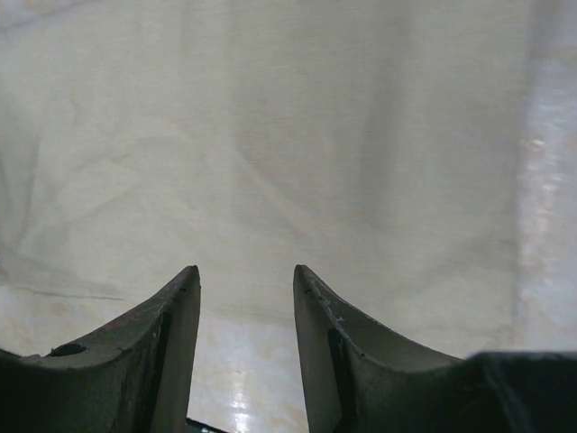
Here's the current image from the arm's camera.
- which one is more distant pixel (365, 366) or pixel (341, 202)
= pixel (341, 202)
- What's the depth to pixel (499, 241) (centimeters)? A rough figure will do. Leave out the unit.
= 22
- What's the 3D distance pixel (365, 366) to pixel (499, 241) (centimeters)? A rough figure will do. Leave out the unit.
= 19
